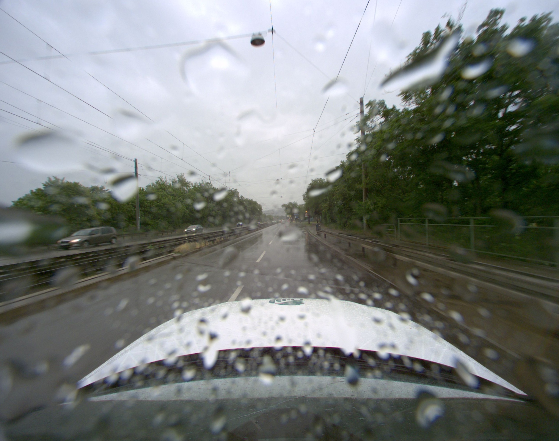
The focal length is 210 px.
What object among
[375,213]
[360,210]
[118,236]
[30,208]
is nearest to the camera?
[375,213]

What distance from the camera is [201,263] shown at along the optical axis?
7866 millimetres

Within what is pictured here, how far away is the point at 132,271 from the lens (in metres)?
6.33

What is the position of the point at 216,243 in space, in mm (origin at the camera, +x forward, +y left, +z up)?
(14161, 4522, -1601)

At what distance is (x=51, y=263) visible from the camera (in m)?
7.79

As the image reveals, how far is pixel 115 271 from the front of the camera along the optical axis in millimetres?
6108

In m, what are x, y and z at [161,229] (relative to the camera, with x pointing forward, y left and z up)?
(38.82, 22.55, -1.95)

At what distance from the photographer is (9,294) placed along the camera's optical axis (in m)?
4.31

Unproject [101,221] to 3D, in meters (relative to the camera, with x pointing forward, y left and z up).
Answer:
(28.16, 24.53, -0.28)

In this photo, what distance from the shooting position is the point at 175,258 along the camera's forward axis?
28.5 ft

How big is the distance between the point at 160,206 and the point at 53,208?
643 inches

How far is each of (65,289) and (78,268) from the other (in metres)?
3.45

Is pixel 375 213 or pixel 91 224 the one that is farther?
pixel 91 224

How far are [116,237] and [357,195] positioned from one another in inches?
929

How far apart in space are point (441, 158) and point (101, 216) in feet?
121

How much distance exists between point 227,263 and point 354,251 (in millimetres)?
5506

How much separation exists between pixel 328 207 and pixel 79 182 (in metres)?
35.4

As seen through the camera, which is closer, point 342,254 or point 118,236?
point 342,254

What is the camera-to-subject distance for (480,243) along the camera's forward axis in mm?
10989

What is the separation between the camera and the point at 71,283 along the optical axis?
16.2 ft

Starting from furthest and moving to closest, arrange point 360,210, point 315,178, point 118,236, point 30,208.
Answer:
point 315,178 → point 30,208 → point 118,236 → point 360,210

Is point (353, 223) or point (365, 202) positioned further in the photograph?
point (353, 223)

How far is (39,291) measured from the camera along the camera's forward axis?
14.4 ft
